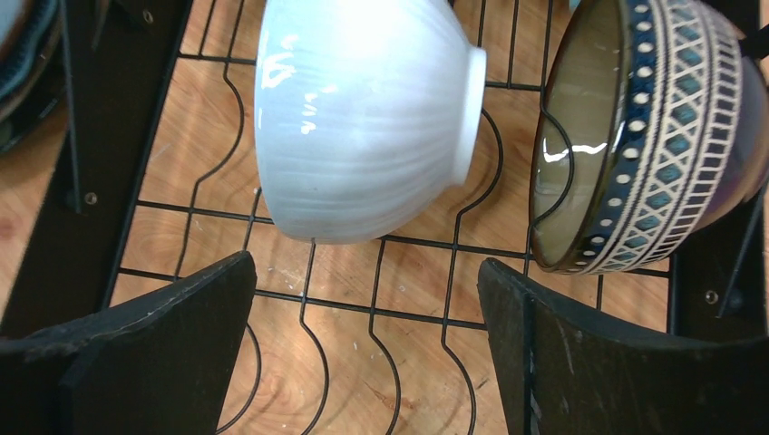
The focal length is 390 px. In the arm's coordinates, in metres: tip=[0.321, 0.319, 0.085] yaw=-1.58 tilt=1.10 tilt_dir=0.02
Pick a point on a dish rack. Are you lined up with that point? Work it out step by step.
Dish rack: at (716, 313)
Spot straight below the gripper: (379, 275)
Gap right in the image ≈ 0.137 m
Gap up in the image ≈ -0.021 m
Image right, in the arm's axes = (cos(yaw), sin(yaw)) = (cos(-1.58), sin(-1.58)) = (-0.009, -1.000)
Image up, in the arm's axes = (-sin(yaw), cos(yaw)) = (1.000, -0.009)
Move = gap right * image right + gap up * image up = 0.137 * (-0.009, -1.000) + (-0.021) * (1.000, -0.009) = (-0.022, -0.137) m
Target = tip + move = (0.321, 0.319) + (-0.022, -0.137) = (0.299, 0.182) m
Distance to move = sqrt((-0.022)^2 + (-0.137)^2) = 0.139 m
Lined up (within 0.02 m)? 0.139 >= 0.02, so no
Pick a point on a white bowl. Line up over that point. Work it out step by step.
White bowl: at (372, 67)
Spot straight below the gripper: (379, 275)
Gap right in the image ≈ 0.009 m
Gap up in the image ≈ 0.049 m
Image right, in the arm's axes = (cos(yaw), sin(yaw)) = (cos(-1.58), sin(-1.58)) = (-0.009, -1.000)
Image up, in the arm's axes = (-sin(yaw), cos(yaw)) = (1.000, -0.009)
Move = gap right * image right + gap up * image up = 0.009 * (-0.009, -1.000) + 0.049 * (1.000, -0.009) = (0.049, -0.009) m
Target = tip + move = (0.321, 0.319) + (0.049, -0.009) = (0.370, 0.310) m
Distance to move = sqrt(0.049^2 + (-0.009)^2) = 0.050 m
Lined up to begin with (within 0.02 m)? 0.050 >= 0.02, so no
